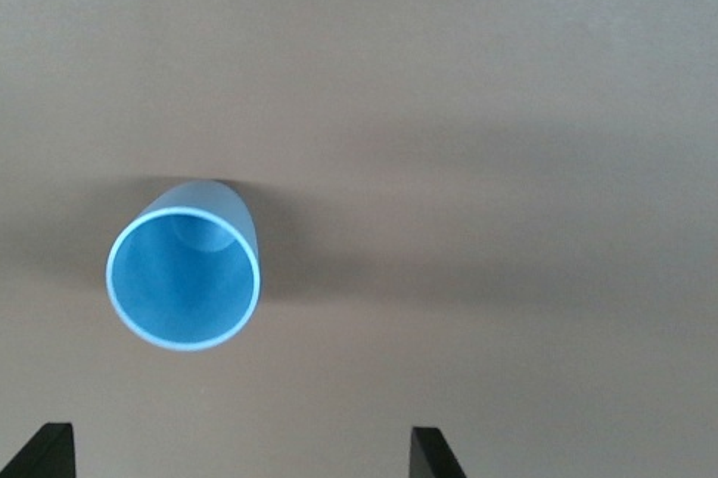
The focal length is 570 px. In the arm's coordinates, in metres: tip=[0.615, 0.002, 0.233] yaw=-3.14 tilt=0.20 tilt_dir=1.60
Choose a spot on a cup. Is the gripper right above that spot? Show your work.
Cup: at (182, 273)
Spot straight below the gripper: (259, 267)
Offset right in the image: about -0.053 m
Offset up in the image: about -0.031 m
Image right, in the arm's axes = (cos(yaw), sin(yaw)) = (cos(-3.14), sin(-3.14)) = (-1.000, -0.002)
Image up, in the arm's axes = (-sin(yaw), cos(yaw)) = (0.002, -1.000)
Move = offset right * image right + offset up * image up = -0.053 * (-1.000, -0.002) + (-0.031) * (0.002, -1.000) = (0.053, 0.031) m
Goal = tip + move = (0.615, 0.002) + (0.053, 0.031) = (0.668, 0.033) m
Length of the move = sqrt(0.053^2 + 0.031^2) = 0.061 m
Lined up (within 0.02 m)? 0.061 >= 0.02, so no
